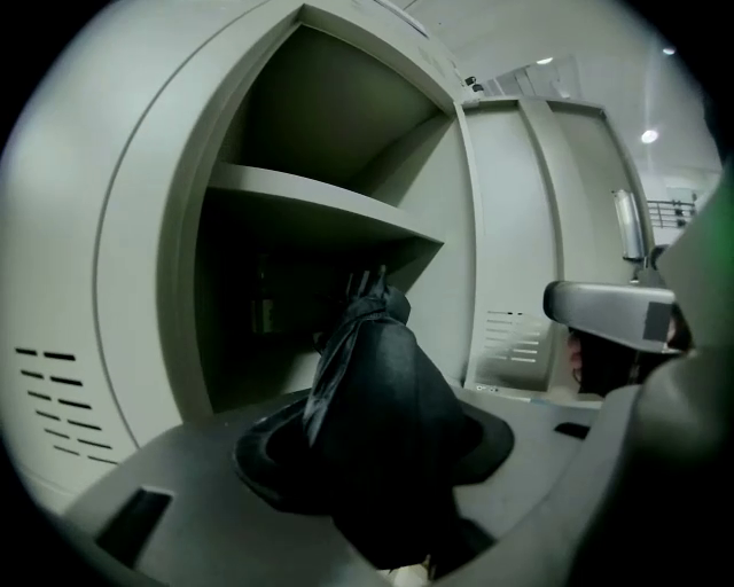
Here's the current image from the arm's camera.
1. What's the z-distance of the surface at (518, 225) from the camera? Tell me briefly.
Around 0.158 m.
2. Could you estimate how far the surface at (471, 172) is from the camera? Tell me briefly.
Roughly 0.174 m.
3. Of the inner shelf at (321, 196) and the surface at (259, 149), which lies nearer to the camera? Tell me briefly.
the inner shelf at (321, 196)
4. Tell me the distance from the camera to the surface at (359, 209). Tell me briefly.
I'd say 0.147 m.
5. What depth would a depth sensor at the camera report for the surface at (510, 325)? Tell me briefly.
Depth: 0.169 m.
